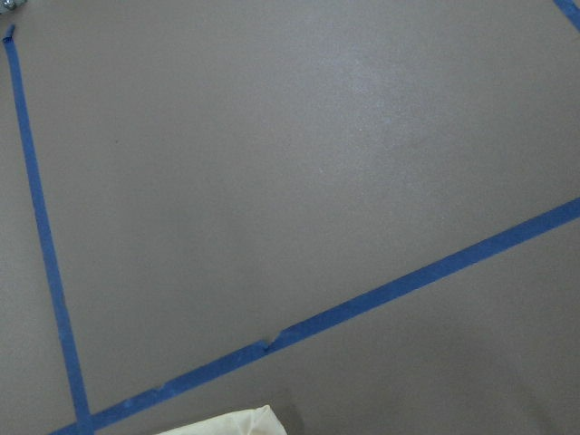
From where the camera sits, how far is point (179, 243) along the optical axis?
11.33 inches

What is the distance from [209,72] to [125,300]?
0.591 feet

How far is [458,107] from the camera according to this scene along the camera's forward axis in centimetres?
27.3

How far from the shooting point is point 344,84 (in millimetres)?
296

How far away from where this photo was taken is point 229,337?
0.858 feet

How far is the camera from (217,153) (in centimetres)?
30.3

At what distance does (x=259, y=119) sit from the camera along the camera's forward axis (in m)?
0.303

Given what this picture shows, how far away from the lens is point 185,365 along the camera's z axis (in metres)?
0.262

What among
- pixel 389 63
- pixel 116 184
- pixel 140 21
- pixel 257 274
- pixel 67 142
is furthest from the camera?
pixel 140 21

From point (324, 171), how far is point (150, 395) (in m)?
0.180

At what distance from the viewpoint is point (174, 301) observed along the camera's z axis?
0.276m

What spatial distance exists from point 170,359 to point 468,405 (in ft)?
0.579

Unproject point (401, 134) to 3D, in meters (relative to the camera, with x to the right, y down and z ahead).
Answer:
(0.072, -0.054, 0.276)

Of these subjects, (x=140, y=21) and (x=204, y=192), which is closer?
(x=204, y=192)

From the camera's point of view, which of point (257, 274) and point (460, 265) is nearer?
point (460, 265)

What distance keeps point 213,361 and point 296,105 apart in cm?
18.1

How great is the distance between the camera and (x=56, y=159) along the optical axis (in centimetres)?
33.3

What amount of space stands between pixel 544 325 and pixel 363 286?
0.098 meters

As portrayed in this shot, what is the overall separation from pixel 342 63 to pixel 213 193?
5.16 inches

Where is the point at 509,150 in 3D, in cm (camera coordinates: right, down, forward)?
(13.4, -4.0, 25.7)

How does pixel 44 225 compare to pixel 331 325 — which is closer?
pixel 331 325

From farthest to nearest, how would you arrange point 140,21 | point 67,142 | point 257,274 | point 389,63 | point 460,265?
point 140,21 > point 67,142 > point 389,63 > point 257,274 > point 460,265

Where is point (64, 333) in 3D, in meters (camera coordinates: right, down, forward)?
(-0.155, 0.081, 0.286)
